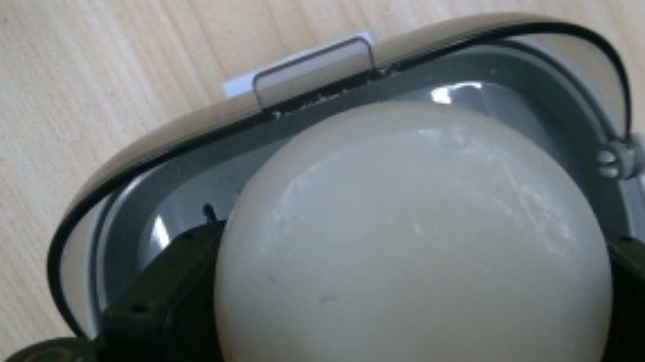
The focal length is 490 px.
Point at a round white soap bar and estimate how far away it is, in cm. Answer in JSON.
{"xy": [414, 293], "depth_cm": 6.5}
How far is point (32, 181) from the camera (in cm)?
13.8
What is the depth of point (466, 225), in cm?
6.5
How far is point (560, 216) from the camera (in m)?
0.067
